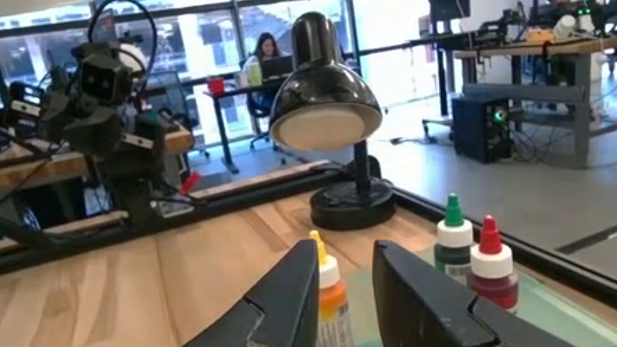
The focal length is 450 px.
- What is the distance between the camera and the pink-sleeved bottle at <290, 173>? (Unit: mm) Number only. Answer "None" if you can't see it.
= None
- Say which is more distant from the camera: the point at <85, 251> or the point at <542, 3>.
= point at <542, 3>
